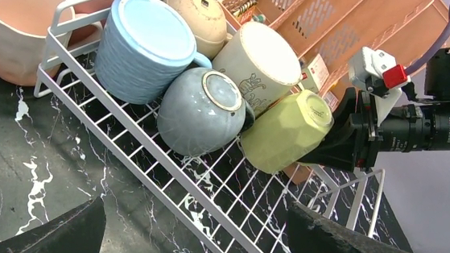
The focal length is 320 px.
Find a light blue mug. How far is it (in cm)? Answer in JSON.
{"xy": [147, 47], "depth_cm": 31.8}
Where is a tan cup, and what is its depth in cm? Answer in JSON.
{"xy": [18, 5], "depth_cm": 34.3}
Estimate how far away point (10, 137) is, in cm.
33.8
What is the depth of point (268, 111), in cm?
41.8
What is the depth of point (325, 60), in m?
0.712
